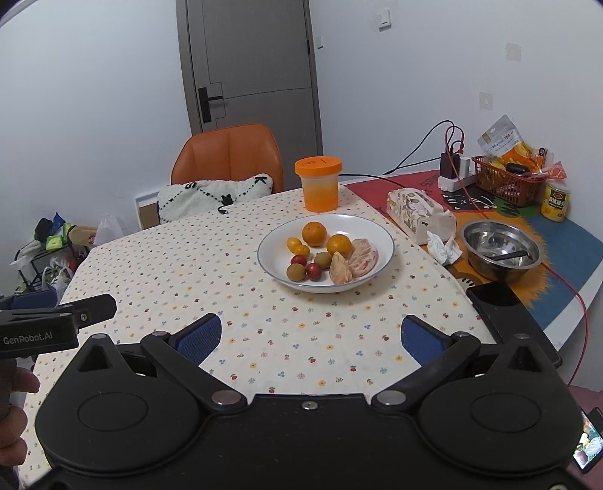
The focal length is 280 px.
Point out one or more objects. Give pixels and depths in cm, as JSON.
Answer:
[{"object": "plate", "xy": [384, 241], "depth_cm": 42.5}, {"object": "table", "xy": [181, 271], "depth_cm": 46.0}, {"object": "lidded cup", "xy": [320, 189], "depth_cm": 58.2}]

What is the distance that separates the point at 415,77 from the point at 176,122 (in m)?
1.406

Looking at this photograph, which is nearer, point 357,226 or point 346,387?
point 346,387

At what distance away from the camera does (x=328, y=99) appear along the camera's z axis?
1.632 metres

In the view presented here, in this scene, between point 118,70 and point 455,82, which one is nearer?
point 455,82

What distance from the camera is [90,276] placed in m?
0.474

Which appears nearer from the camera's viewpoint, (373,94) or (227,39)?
(373,94)

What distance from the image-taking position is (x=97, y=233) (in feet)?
4.501

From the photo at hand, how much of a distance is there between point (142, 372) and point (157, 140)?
185.5 cm

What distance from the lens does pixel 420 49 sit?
2.658ft

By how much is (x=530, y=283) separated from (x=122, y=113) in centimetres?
203.3

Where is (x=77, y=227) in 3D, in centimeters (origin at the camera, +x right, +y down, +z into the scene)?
(-151.9, -14.3, 137.9)

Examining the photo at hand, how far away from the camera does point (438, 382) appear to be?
6.1cm

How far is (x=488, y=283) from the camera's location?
1.122ft

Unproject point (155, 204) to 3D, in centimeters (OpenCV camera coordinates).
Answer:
(-98.2, -28.8, 159.5)

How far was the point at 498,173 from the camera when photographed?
602 mm

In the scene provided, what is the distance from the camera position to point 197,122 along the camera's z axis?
1553 millimetres

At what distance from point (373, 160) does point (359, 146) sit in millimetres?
155
